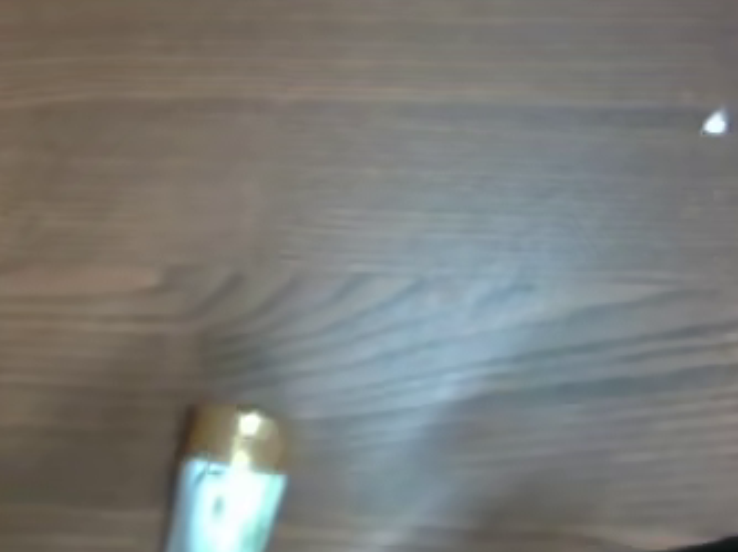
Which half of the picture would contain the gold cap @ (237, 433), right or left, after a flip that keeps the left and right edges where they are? left
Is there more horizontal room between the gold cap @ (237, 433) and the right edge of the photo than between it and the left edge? yes
